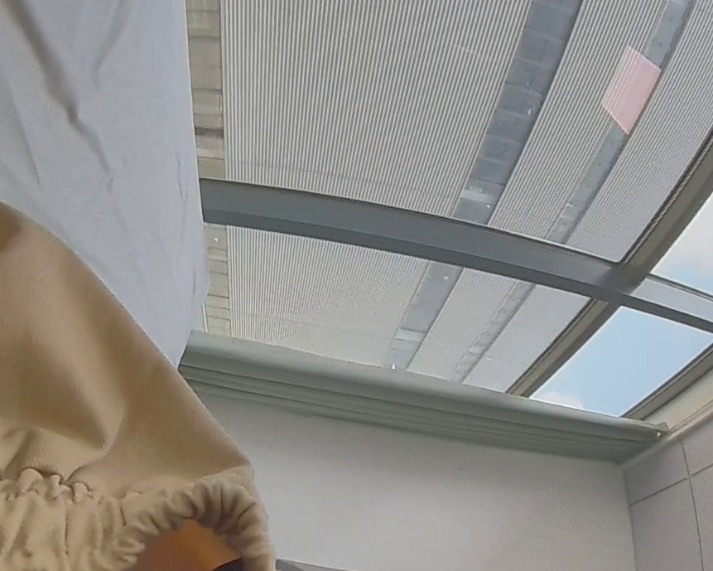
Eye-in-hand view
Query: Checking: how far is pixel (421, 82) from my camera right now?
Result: 122 centimeters
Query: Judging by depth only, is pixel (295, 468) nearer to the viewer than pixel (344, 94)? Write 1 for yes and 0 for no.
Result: 0
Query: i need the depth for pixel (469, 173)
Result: 144 centimeters
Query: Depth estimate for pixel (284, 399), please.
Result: 204 centimeters
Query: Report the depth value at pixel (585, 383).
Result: 216 centimeters
